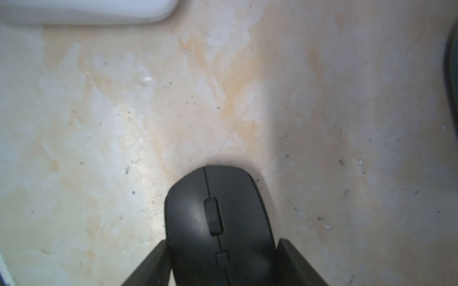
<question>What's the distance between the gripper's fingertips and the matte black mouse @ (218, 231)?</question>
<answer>Around 22 mm</answer>
